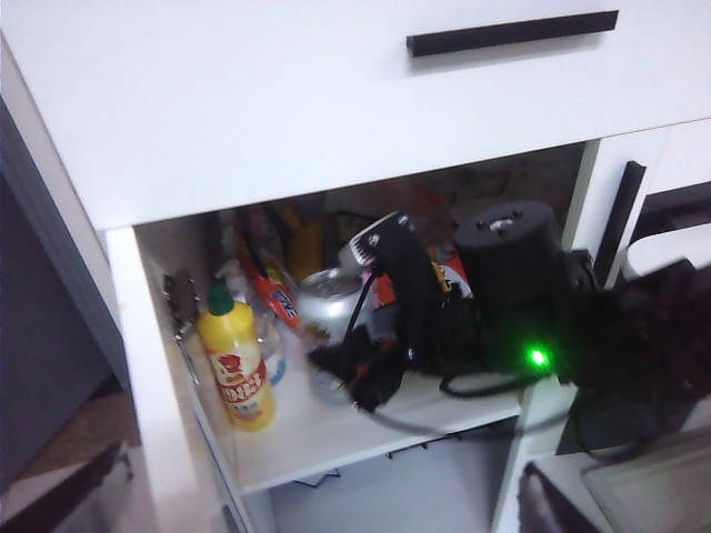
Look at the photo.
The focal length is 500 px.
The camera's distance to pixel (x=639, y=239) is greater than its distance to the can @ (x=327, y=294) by 102 millimeters.
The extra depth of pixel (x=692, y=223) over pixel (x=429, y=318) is 146 millimeters.
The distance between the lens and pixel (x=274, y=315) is 756 millimeters.
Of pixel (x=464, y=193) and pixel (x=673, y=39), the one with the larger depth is pixel (x=464, y=193).
